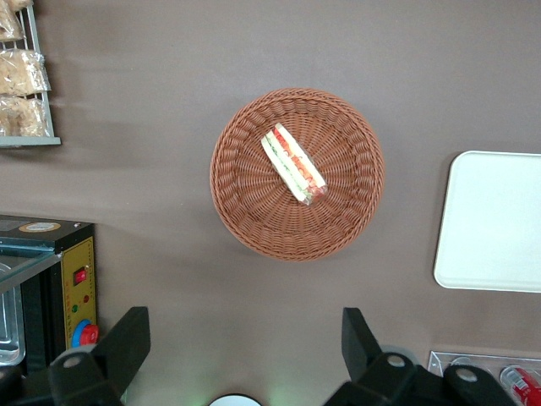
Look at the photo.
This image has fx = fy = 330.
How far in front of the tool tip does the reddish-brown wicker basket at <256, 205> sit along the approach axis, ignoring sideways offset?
17.7 in.
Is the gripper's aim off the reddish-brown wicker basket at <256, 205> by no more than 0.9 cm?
No.
